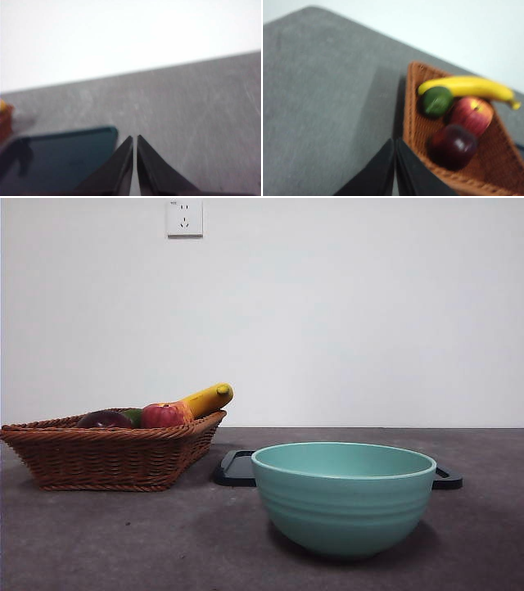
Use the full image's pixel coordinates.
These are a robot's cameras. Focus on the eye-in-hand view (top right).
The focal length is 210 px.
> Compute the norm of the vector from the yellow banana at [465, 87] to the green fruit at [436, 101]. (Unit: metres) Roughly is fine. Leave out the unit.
0.09
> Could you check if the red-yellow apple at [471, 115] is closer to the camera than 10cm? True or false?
false
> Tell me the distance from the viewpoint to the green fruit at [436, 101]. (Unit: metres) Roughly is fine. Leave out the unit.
0.37
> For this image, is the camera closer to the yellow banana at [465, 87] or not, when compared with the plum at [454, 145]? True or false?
false
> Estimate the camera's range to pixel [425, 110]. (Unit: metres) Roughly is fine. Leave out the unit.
0.38
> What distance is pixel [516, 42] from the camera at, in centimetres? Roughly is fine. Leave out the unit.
70
